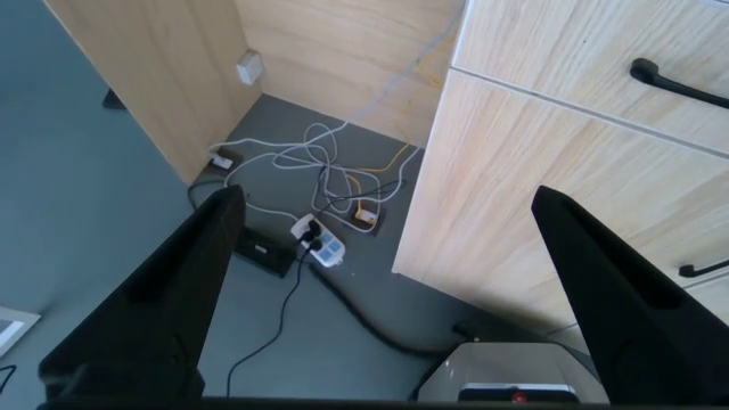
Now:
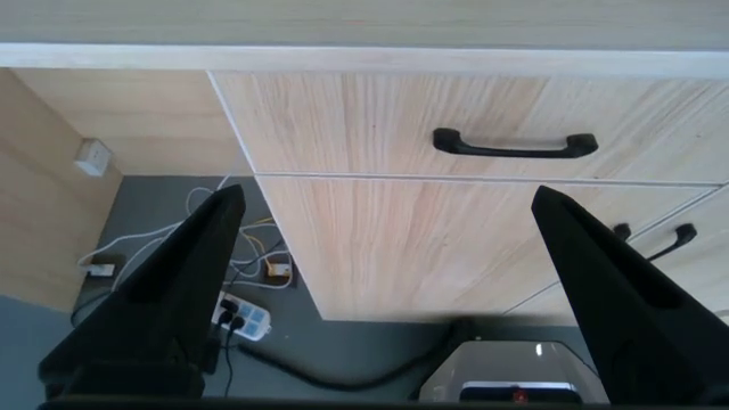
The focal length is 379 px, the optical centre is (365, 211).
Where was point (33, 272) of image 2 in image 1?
[179, 140]
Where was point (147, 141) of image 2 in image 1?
[297, 68]
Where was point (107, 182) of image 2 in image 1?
[250, 93]
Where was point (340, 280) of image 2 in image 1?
[440, 221]
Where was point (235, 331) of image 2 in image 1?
[311, 252]
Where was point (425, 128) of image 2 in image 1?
[628, 54]
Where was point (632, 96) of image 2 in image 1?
out of view
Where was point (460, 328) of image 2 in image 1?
[515, 330]
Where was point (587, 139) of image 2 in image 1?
out of view
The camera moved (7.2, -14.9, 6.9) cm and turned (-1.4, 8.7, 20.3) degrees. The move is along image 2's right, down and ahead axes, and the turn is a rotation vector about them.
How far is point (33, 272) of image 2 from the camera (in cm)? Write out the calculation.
Same point in image 1: (179, 140)
Lens distortion: small
Corrected for the turn = (179, 140) rotated by (1.4, -8.7, -20.3) degrees = (85, 210)
Disparity in y = 210 - 272 = -62 px
Pixels from centre = 210 - 211 = -1 px
Depth = (focal length * move down - pixels from centre * move ahead) / disparity = (379 * (-14.9) - (-1) * 6.9) / (-62) = (-5647.1 - (-6.9)) / (-62) = -5640.2 / (-62) = 91.0 cm
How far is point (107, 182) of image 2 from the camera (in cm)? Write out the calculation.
Same point in image 1: (250, 93)
Lens distortion: small
Corrected for the turn = (250, 93) rotated by (1.4, -8.7, -20.3) degrees = (144, 136)
Disparity in y = 136 - 182 = -46 px
Pixels from centre = 136 - 211 = -75 px
Depth = (focal length * move down - pixels from centre * move ahead) / disparity = (379 * (-14.9) - (-75) * 6.9) / (-46) = (-5647.1 - (-517.5)) / (-46) = -5129.6 / (-46) = 111.5 cm
